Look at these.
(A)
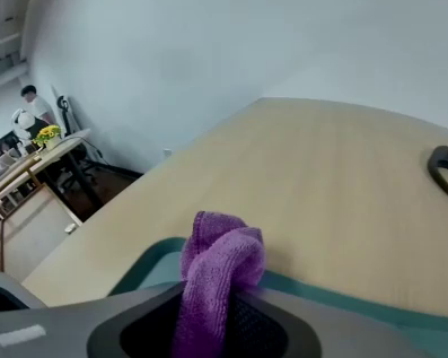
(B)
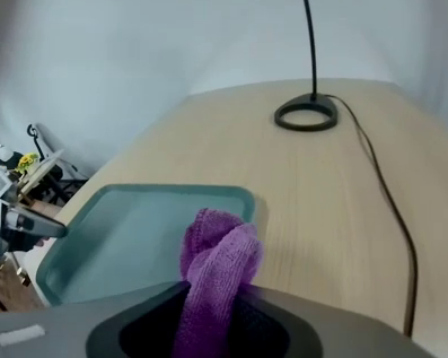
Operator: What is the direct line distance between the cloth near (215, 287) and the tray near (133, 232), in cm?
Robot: about 18.8 centimeters
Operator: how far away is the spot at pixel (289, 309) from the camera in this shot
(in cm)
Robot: about 5.9 centimeters
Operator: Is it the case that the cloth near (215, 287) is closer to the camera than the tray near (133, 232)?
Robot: yes
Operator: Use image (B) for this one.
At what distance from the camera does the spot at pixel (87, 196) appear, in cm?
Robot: about 33.3 centimeters
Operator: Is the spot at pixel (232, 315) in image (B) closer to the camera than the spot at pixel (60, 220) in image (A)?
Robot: yes
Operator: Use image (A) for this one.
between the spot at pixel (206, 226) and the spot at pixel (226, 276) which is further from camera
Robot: the spot at pixel (206, 226)
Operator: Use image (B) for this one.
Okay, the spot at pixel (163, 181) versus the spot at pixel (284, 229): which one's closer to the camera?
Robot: the spot at pixel (284, 229)
